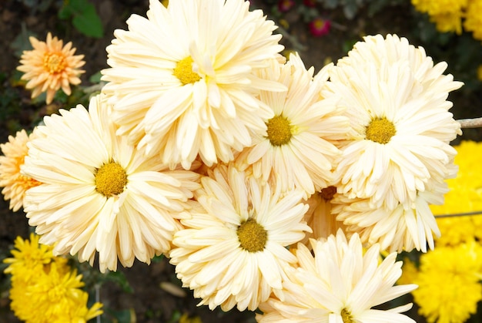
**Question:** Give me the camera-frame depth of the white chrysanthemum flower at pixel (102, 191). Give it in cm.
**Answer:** About 32.0 cm.

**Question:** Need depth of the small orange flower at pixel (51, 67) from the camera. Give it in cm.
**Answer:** About 43.2 cm.

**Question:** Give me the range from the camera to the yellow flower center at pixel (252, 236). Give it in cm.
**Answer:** About 32.6 cm.

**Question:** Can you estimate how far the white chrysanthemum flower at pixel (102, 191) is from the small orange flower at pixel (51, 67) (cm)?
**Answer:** About 14.0 cm.

